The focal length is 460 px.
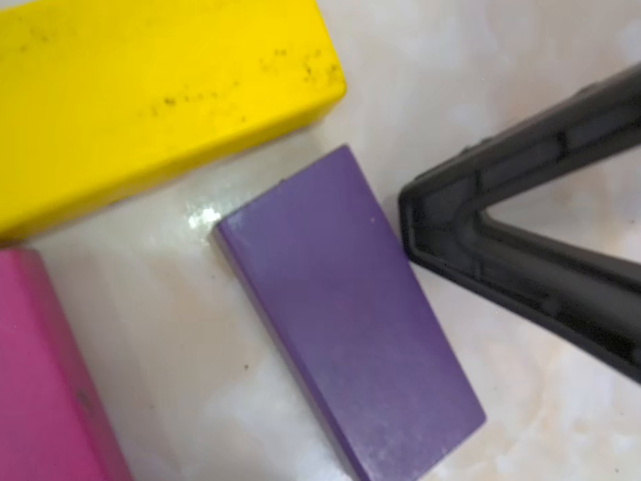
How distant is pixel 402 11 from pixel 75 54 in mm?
71

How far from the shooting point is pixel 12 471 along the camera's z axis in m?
0.066

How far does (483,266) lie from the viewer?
90 mm

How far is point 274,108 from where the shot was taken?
0.083 m

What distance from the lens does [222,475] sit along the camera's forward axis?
0.292 feet

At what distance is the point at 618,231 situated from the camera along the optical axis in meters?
0.124

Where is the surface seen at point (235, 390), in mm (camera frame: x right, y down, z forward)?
(-18, 29, 91)

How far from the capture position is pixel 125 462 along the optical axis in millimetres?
84

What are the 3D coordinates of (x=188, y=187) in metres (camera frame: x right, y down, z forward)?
(-0.027, -0.010, 0.092)

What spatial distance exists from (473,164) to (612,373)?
77 mm

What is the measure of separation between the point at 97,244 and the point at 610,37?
5.31 inches

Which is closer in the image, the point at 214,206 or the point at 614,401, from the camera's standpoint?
the point at 214,206

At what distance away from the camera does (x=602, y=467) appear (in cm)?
11.7

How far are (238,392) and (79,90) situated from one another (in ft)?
0.191

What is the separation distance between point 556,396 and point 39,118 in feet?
0.407

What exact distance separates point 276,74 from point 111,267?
0.149ft

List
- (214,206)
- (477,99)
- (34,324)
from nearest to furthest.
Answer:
1. (34,324)
2. (214,206)
3. (477,99)

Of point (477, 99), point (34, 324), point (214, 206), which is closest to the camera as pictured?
point (34, 324)

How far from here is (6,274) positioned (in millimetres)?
68

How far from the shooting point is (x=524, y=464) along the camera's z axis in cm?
11.0

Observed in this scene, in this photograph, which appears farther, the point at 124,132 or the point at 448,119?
the point at 448,119

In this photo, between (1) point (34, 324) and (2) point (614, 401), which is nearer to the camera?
(1) point (34, 324)

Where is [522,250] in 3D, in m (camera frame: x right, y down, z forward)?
(0.038, 0.002, 0.088)
